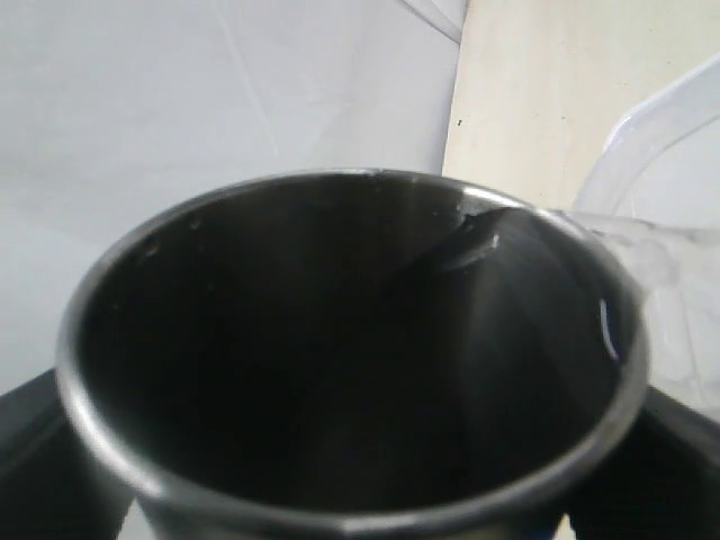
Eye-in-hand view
measured distance the steel cup @ [350, 360] to the container @ [664, 125]: 30.1 cm
the spot at pixel [528, 37] minus the steel cup @ [350, 360] depth: 41.2 cm
the container @ [664, 125] depth estimate: 34.9 cm
depth reading for the spot at pixel [189, 158]: 46.3 cm
the spot at pixel [297, 188] depth: 12.4 cm
